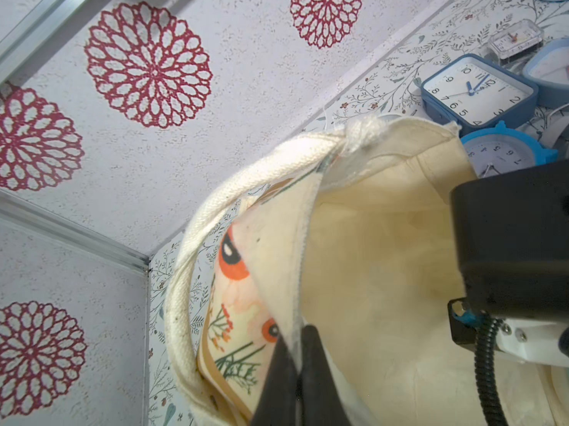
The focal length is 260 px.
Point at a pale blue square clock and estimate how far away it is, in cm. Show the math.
Location: (474, 94)
Opposite edges: (430, 77), (524, 122)
Apparent size = √((524 − 430)² + (122 − 77)²) = 104 px
True size ≈ 15.7 cm
Distance from the camera = focal length × true size / apparent size = 260 × 15.7 / 104 = 39.2 cm
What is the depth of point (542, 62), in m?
0.372
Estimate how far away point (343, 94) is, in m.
0.608
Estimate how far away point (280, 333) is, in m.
0.083
